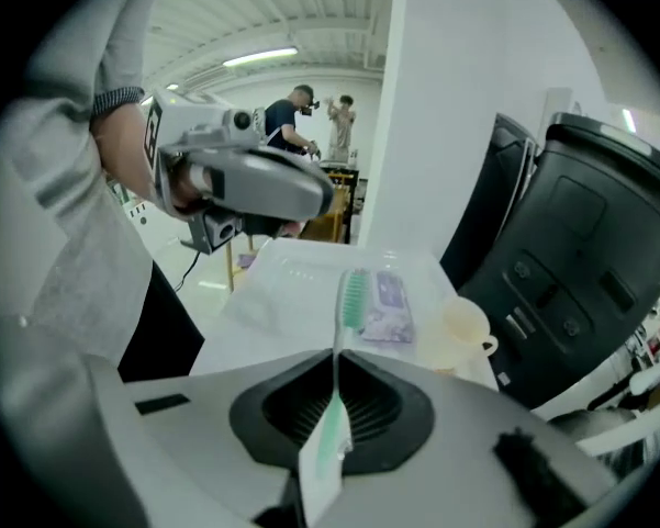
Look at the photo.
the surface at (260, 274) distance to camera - 373 millimetres
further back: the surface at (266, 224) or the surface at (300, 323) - the surface at (300, 323)
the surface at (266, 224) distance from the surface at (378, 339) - 253 millimetres
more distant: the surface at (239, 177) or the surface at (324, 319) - the surface at (324, 319)
